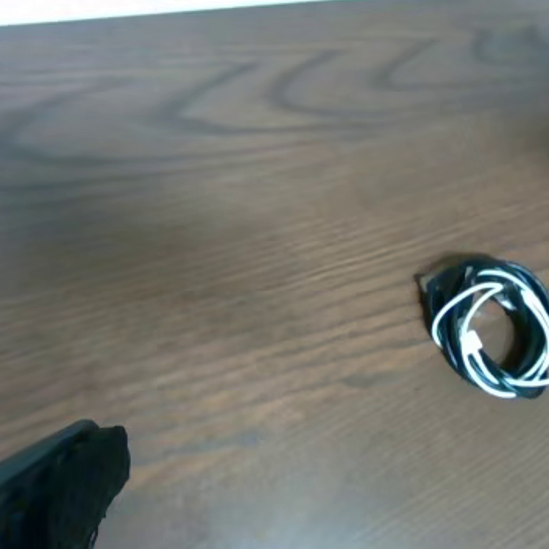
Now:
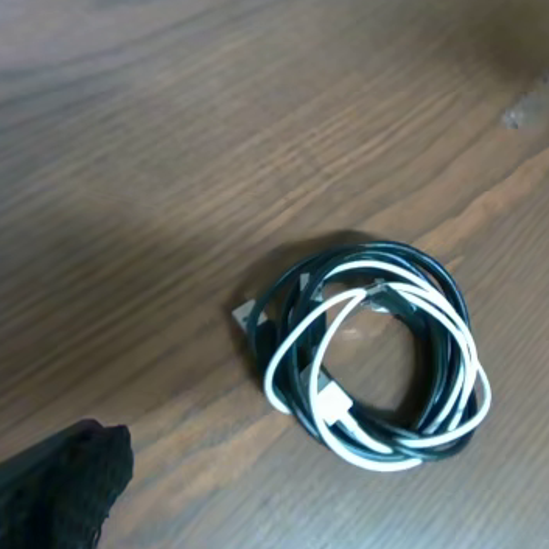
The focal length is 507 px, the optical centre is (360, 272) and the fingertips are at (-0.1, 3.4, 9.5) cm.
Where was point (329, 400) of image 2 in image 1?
[470, 339]
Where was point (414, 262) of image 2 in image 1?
[530, 281]
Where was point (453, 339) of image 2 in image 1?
[543, 333]
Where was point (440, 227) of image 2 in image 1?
[543, 271]
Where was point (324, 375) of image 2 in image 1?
[469, 326]
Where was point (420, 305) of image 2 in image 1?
[529, 306]
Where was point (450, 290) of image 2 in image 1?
[546, 304]
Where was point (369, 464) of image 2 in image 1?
[484, 386]
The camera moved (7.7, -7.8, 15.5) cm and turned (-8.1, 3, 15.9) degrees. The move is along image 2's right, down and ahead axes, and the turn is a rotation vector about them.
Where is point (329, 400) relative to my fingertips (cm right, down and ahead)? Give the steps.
Match in image 1: (470, 339)
Lens distortion: small
Corrected for the turn = (470, 339) rotated by (8.1, -3, -15.9) degrees = (446, 239)
Disparity in y = 239 - 400 = -161 px
Pixels from centre = 239 - 272 = -33 px
Depth = (focal length × move down - pixels from centre × move ahead) / disparity = (507 × (-7.8) - (-33) × 15.5) / (-161) = (-3954.6 - (-511.5)) / (-161) = -3443.1 / (-161) = 21.4 cm
Right of the camera = (x - centre x) × depth / focal length = (329 - 360) × 21.4 / 507 = -1.3 cm
Down from the camera = (y - centre y) × depth / focal length = (400 - 272) × 21.4 / 507 = 5.4 cm
From the fingertips = (right, down, depth) - fingertips = (-1.3, 5.4, 21.4) - (-0.1, 3.4, 9.5) = (-1.2, 2.0, 11.9) cm
Between the fingers? no
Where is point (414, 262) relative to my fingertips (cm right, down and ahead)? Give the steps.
Match in image 1: (530, 281)
Lens distortion: small
Corrected for the turn = (530, 281) rotated by (8.1, -3, -15.9) degrees = (489, 167)
Disparity in y = 167 - 262 = -95 px
Pixels from centre = 167 - 272 = -105 px
Depth = (focal length × move down - pixels from centre × move ahead) / disparity = (507 × (-7.8) - (-105) × 15.5) / (-95) = (-3954.6 - (-1627.5)) / (-95) = -2327.1 / (-95) = 24.5 cm
Right of the camera = (x - centre x) × depth / focal length = (414 - 360) × 24.5 / 507 = 2.6 cm
Down from the camera = (y - centre y) × depth / focal length = (262 - 272) × 24.5 / 507 = -0.5 cm
From the fingertips = (right, down, depth) - fingertips = (2.6, -0.5, 24.5) - (-0.1, 3.4, 9.5) = (2.7, -3.9, 15.0) cm
Between the fingers? no
